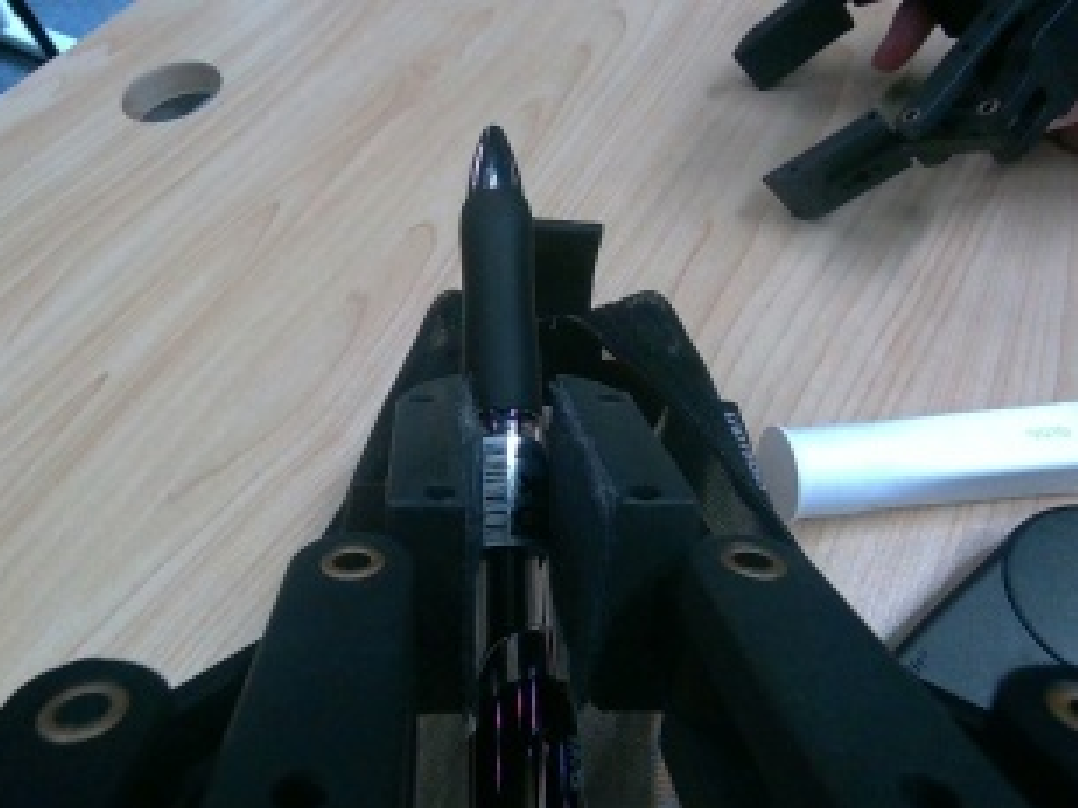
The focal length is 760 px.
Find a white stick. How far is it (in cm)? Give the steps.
Pixel: (946, 459)
Opposite edges: (946, 415), (955, 506)
Size in the image = √((955 - 946)² + (506 - 415)²) = 91 px
Physical size ≈ 2.5 cm
Depth = focal length × physical size / size in the image = 760 × 2.5 / 91 = 20.9 cm
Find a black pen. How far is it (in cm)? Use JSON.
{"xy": [502, 264], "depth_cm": 13.9}
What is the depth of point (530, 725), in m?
0.087
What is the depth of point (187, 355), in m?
0.270
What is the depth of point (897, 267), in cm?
25.7
